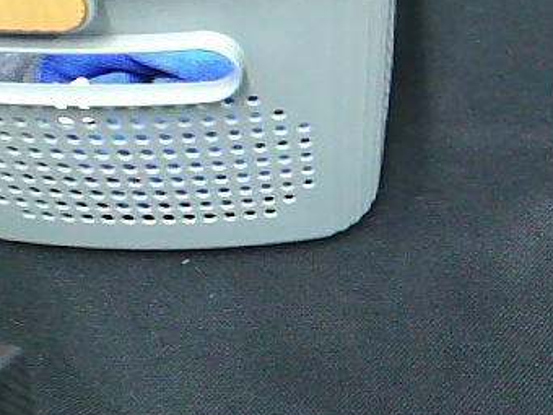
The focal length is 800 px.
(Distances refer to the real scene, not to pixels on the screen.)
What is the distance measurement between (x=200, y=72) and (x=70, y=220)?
0.10m

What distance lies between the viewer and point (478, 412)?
36.1 centimetres

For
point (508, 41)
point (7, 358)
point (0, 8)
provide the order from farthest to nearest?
point (508, 41)
point (0, 8)
point (7, 358)

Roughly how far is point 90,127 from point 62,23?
6.4 centimetres

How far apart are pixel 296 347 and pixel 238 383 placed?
0.107 ft

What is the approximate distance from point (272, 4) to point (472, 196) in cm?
19.5

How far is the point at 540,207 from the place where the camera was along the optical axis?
0.43m

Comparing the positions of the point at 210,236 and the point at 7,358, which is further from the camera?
the point at 210,236

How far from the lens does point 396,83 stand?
19.67 inches

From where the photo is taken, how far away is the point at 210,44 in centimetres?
30.6

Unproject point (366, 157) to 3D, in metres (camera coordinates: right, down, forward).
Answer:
(0.045, -0.025, 0.393)

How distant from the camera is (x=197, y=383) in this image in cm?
38.5

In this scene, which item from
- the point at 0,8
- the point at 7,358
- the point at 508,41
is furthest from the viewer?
the point at 508,41

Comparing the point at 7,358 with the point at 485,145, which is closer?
the point at 7,358

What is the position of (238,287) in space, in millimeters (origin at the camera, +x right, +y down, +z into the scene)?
(-19, 41, 416)

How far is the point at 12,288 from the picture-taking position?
428 mm

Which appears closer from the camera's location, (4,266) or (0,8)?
(0,8)

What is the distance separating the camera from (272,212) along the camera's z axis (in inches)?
15.84

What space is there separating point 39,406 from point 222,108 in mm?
167

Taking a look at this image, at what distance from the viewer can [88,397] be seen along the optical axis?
15.20 inches

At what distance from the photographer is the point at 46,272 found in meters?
0.43

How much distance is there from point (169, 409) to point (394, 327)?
0.11 metres

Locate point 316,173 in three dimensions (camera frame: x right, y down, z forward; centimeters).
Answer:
(1.9, -1.6, 37.8)
